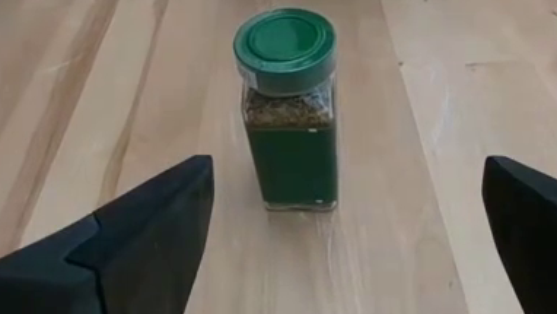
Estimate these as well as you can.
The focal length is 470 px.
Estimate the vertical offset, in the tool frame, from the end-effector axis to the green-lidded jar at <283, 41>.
0.2 inches up.
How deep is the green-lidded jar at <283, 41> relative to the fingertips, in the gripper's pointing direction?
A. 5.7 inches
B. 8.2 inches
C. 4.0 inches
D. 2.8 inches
C
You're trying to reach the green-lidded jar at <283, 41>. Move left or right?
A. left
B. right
A
